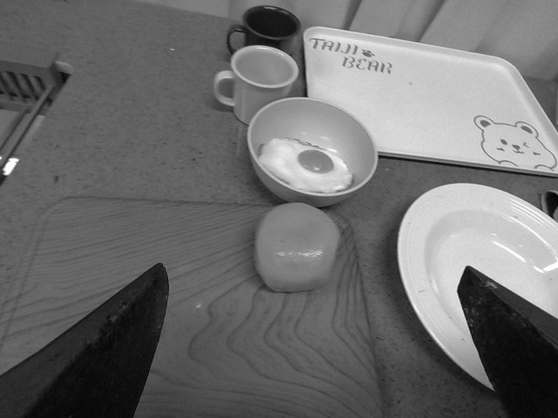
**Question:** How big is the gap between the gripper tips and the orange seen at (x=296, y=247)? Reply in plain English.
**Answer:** From the fingertips, the distance to the orange seen at (x=296, y=247) comes to 16.5 centimeters.

